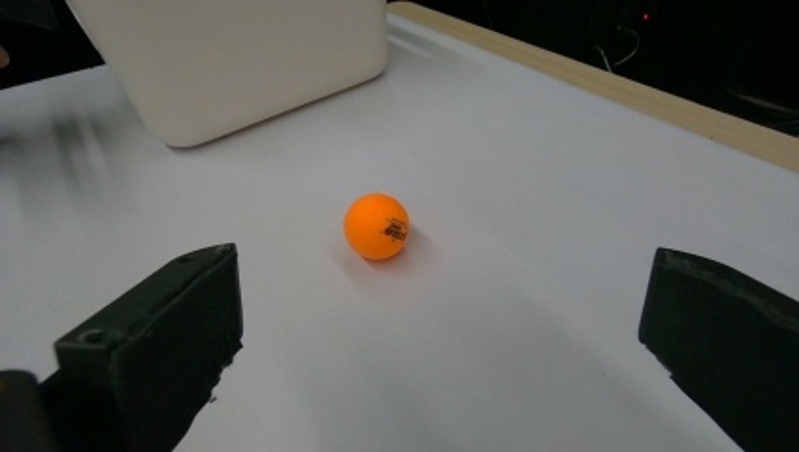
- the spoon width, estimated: Not in this picture.
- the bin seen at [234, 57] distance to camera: 33 centimeters.
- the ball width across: 4 centimeters.
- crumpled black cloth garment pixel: No crumpled black cloth garment visible.
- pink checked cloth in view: N.
